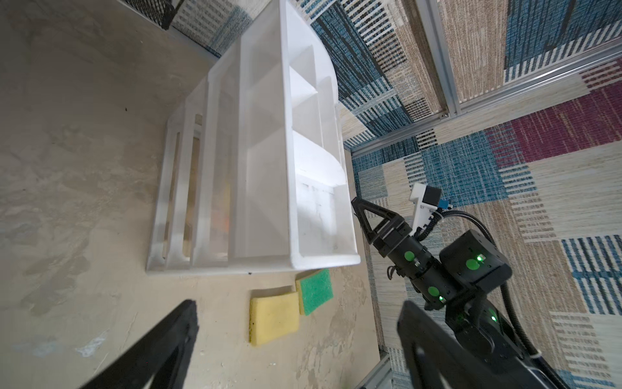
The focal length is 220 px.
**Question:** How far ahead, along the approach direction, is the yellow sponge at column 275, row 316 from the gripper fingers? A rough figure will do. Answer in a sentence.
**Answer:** In the pointing direction, the distance still to close between the jaws and the yellow sponge at column 275, row 316 is 20 cm.

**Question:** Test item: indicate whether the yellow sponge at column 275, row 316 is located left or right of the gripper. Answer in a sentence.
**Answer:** With the gripper as reference, the yellow sponge at column 275, row 316 sits to the left.

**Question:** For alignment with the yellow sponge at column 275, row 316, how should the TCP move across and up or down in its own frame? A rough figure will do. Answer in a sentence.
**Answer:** Aligning the claw with the yellow sponge at column 275, row 316 in gripper coordinates takes 5 cm left and 30 cm down.

